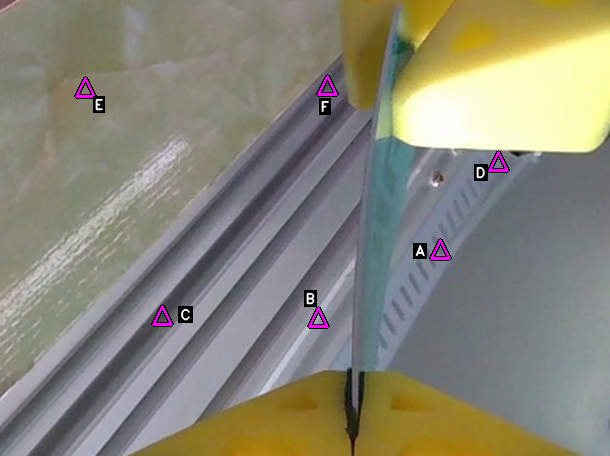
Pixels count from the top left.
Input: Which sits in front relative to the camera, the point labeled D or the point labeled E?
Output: point labeled E
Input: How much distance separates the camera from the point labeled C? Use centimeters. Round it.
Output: 27
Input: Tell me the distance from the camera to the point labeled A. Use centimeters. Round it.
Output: 41
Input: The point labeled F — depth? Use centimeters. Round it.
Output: 33
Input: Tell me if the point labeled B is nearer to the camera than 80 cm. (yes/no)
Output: yes
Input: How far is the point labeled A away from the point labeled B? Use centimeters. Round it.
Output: 12
